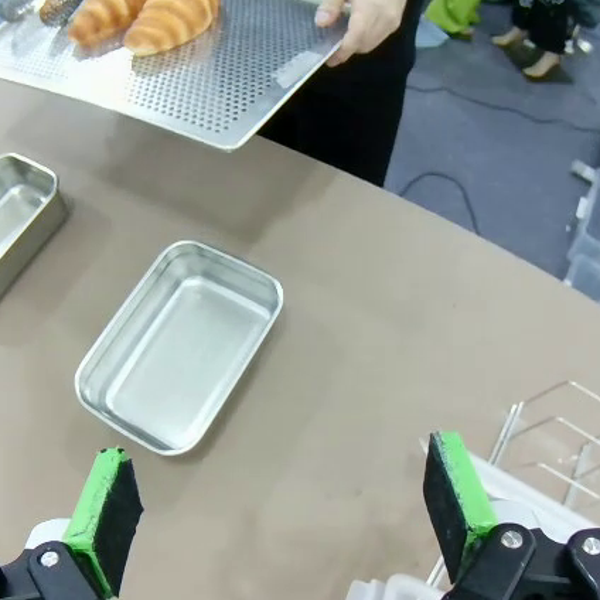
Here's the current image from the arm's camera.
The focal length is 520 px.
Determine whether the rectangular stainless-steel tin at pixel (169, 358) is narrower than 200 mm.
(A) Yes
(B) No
A
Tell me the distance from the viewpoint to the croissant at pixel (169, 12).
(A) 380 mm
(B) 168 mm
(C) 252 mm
A
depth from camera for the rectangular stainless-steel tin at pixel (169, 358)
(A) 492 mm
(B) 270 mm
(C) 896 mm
A
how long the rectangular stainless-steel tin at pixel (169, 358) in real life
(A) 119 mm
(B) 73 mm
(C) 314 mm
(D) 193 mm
D
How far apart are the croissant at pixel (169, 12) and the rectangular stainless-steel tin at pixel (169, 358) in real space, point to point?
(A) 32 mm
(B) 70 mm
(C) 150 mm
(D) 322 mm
D
